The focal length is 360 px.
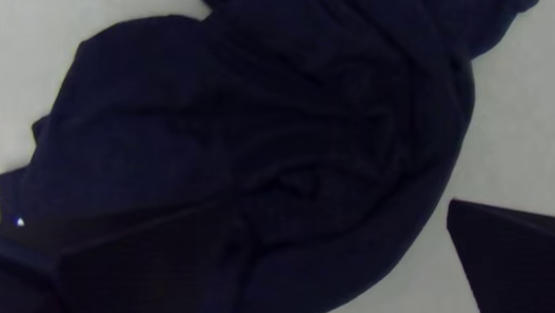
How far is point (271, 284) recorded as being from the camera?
177 millimetres

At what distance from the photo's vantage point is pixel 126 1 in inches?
7.96

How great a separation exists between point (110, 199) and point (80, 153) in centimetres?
3.1

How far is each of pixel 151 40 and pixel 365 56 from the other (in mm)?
115

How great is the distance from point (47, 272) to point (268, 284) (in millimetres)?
143

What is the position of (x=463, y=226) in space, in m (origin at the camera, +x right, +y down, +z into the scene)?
(0.053, 0.021, 0.094)

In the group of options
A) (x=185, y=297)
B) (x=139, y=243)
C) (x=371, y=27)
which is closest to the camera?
(x=139, y=243)

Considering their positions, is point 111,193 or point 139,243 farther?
point 111,193

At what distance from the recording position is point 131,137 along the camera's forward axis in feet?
0.611

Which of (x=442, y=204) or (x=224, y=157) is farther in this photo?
(x=442, y=204)

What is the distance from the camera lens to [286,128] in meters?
0.186

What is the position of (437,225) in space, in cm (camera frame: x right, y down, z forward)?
(10.3, 4.7, 22.0)

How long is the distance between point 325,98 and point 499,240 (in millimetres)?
125

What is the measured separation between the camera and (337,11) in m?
0.173

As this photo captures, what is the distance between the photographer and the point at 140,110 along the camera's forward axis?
18.3 cm

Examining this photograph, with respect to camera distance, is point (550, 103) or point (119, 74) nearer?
point (119, 74)

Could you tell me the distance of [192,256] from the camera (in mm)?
90

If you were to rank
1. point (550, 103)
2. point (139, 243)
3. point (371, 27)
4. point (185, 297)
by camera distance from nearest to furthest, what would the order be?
point (139, 243), point (185, 297), point (371, 27), point (550, 103)

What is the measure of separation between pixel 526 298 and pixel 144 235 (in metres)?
0.080

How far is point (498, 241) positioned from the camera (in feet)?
0.242

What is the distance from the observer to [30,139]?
0.206 meters

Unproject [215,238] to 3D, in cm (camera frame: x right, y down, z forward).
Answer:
(-1.8, 2.4, 10.3)

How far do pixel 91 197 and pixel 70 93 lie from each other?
0.196ft
